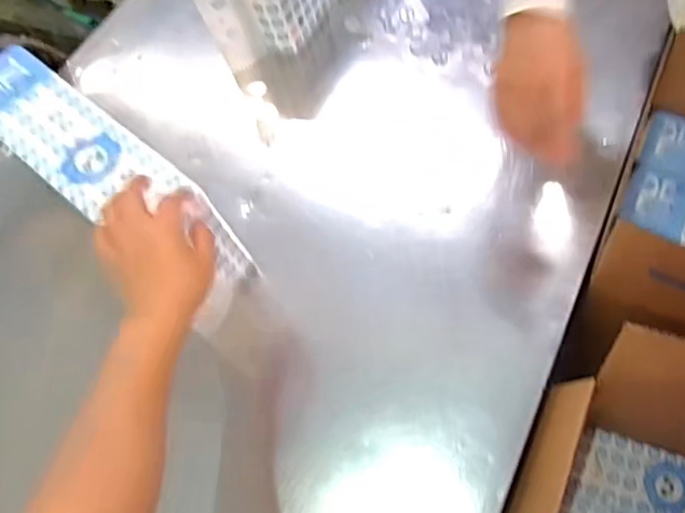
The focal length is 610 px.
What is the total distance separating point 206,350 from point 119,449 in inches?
11.25

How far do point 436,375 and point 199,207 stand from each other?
29.2cm

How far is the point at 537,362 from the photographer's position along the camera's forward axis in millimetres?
623

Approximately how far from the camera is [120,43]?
0.981 m

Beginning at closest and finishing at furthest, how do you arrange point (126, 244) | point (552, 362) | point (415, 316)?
point (126, 244), point (552, 362), point (415, 316)

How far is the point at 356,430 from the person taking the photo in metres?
0.642

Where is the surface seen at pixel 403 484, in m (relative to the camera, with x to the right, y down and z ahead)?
(0.064, 0.226, 0.598)

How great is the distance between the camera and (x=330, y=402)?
666 millimetres

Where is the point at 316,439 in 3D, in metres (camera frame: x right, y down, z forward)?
(-0.022, 0.191, 0.647)

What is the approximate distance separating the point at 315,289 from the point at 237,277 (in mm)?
88

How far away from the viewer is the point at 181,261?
0.537 m

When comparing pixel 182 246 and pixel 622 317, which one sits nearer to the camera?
pixel 182 246

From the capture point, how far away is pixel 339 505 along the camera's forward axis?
60.6 cm

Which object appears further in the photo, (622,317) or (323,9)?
(323,9)

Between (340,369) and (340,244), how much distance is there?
15.9 cm

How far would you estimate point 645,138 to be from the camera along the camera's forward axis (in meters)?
0.712

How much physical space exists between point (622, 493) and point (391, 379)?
0.315 m

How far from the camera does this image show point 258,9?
0.856 metres

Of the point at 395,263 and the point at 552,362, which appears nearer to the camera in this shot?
the point at 552,362

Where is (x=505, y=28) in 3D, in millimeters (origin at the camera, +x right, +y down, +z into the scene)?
(161, -222, 581)

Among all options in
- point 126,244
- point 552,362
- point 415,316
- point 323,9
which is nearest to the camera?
point 126,244

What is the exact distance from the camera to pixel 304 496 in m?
0.620

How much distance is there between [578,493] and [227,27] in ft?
2.483
